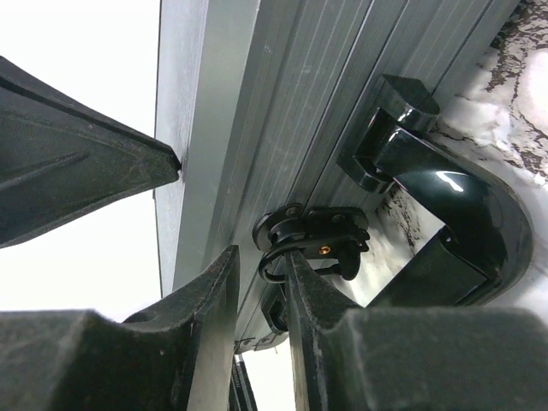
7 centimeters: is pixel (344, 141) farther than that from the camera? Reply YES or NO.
YES.
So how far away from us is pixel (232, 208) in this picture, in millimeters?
Roughly 136 millimeters.
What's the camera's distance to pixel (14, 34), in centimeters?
Maybe 35.5 centimeters.
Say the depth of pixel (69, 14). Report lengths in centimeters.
Looks like 35.0 centimeters.
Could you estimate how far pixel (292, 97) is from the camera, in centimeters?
Its depth is about 10.5 centimeters.
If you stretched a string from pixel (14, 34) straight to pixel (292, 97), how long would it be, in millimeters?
It comes to 406 millimeters.
